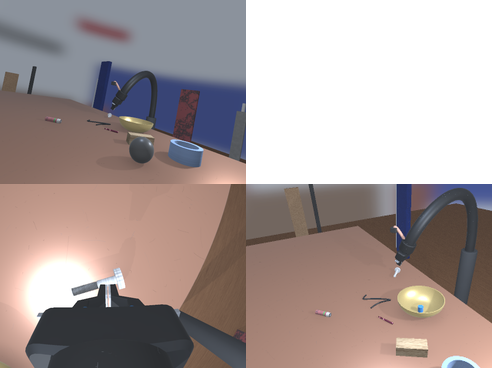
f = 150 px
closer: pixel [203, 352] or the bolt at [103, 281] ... The bolt at [103, 281].
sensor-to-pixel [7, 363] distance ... 0.20 metres.
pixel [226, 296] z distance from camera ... 1.16 metres.
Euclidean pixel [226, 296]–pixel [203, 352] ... 0.54 metres.
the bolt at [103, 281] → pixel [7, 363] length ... 0.25 metres.
